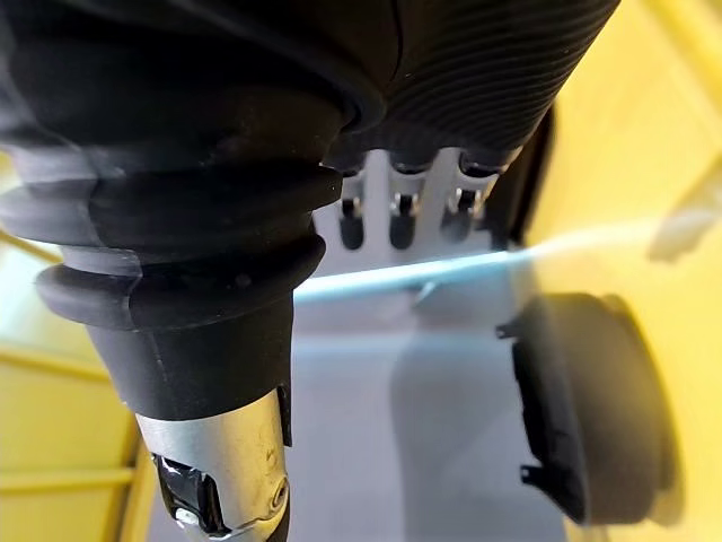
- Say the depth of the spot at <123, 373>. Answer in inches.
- The depth is 2.7 inches.
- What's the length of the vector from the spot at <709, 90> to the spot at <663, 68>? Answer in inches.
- Somewhere around 1.7 inches.
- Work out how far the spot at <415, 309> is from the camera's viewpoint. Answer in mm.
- 779 millimetres, roughly.
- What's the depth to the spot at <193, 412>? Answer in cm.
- I'd say 7.6 centimetres.
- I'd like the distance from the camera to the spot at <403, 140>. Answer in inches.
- It's roughly 3.8 inches from the lens.
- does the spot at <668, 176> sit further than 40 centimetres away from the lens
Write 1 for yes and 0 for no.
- 0
